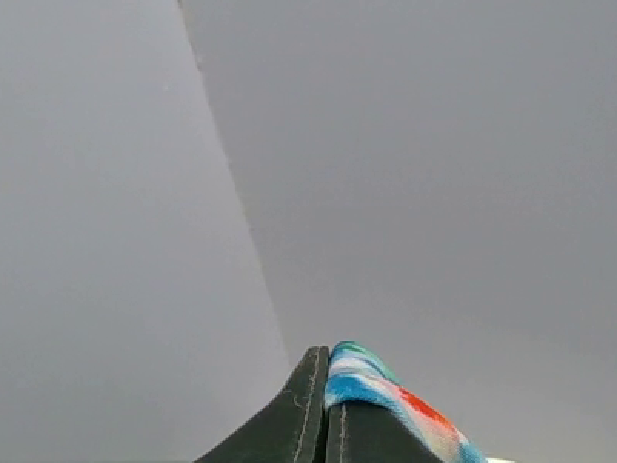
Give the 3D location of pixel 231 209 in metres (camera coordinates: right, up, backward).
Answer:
(-0.075, 0.020, -0.613)

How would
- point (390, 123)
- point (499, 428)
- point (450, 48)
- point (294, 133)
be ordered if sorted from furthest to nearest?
point (499, 428) → point (294, 133) → point (390, 123) → point (450, 48)

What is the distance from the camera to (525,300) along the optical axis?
50.3 cm

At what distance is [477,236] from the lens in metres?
0.49

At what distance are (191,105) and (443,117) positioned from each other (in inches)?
8.93

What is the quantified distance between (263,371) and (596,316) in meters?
0.38

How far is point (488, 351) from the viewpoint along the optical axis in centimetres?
55.5

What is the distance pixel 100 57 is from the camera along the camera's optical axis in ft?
1.53

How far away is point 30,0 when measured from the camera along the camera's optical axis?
419 mm

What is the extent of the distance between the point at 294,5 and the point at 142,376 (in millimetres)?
335

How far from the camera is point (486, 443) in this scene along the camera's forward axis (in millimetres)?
627

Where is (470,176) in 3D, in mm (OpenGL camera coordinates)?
(127, 43, -469)

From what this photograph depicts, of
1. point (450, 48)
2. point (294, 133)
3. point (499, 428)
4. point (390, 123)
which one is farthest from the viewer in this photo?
point (499, 428)

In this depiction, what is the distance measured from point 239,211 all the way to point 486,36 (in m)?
0.31

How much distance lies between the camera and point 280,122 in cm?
54.2

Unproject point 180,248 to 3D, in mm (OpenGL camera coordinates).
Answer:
(-115, -16, -561)

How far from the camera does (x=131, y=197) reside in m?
0.51

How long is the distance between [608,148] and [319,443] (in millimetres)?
384

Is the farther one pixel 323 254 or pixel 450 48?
pixel 323 254

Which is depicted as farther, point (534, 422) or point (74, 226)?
point (534, 422)

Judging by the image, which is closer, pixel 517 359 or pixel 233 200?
pixel 517 359

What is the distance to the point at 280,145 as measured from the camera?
556 millimetres

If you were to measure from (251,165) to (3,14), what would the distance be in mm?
239
